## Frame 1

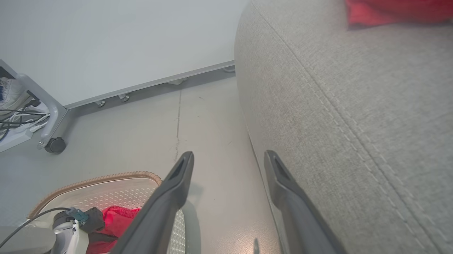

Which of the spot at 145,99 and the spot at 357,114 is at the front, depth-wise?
The spot at 357,114
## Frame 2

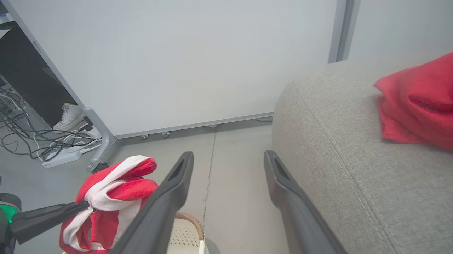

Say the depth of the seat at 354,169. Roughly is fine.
18 centimetres
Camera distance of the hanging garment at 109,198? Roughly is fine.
23 centimetres
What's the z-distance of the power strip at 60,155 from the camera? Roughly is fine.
90 centimetres
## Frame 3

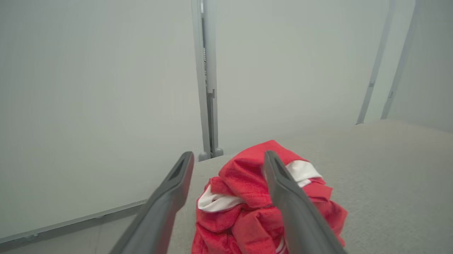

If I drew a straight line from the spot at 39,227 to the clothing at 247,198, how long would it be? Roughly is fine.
85 centimetres
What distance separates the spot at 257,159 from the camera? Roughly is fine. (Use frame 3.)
19 centimetres
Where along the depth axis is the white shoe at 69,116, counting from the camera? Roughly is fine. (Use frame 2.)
117 centimetres
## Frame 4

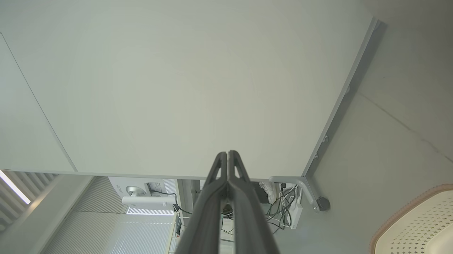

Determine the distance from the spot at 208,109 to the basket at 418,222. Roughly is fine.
67 centimetres
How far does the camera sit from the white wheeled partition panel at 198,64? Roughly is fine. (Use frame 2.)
61 centimetres
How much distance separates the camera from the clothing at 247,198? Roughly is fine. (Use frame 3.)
18 centimetres
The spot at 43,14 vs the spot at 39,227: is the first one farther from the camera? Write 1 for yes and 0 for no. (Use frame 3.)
0
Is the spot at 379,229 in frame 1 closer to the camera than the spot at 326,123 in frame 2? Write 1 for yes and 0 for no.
1
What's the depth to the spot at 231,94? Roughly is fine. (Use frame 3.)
73 centimetres
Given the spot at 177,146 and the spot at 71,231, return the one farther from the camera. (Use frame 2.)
The spot at 177,146
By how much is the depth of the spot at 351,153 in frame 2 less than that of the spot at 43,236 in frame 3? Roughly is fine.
46 centimetres
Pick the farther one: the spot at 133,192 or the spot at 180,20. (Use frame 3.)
The spot at 133,192
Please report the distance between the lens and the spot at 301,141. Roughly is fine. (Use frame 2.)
27 centimetres
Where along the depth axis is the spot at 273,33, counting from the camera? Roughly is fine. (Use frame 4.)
54 centimetres
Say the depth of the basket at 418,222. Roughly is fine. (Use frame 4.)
36 centimetres
